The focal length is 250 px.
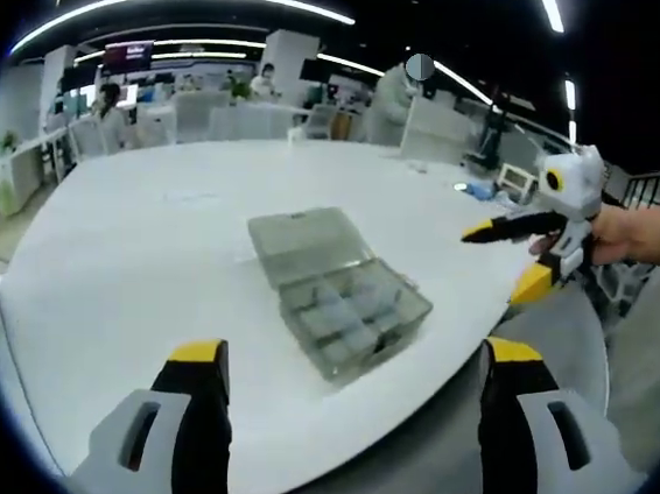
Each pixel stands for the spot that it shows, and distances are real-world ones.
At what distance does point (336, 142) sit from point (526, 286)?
1337 millimetres

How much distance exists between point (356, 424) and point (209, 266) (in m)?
0.301

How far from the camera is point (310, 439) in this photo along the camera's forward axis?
18.4 cm

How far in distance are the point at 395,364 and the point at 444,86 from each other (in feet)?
17.919

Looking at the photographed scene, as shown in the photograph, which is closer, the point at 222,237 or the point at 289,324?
the point at 289,324

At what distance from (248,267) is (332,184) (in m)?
0.441

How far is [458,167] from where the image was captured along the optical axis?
1570 millimetres

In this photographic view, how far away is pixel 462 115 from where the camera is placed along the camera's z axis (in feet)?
4.238

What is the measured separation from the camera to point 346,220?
1.377 ft

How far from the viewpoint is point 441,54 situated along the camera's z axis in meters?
3.290

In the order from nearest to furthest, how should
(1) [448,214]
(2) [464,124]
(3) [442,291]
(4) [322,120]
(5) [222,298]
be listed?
1. (5) [222,298]
2. (3) [442,291]
3. (1) [448,214]
4. (2) [464,124]
5. (4) [322,120]

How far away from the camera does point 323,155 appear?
1020mm

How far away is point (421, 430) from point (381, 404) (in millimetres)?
59

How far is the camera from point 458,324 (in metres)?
0.338

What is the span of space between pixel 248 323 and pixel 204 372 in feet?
0.744

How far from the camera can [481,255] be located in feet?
1.731

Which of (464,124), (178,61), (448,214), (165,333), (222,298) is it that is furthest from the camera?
(178,61)

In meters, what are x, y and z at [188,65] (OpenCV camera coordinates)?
(-3.054, -3.650, 3.445)

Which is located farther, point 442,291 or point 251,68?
point 251,68

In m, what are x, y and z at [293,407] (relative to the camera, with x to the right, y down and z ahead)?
(-0.041, 0.163, 0.212)

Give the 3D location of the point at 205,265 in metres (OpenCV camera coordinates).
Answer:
(-0.197, 0.030, 0.356)

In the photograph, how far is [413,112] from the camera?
3.503 ft

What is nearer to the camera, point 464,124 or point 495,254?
point 495,254
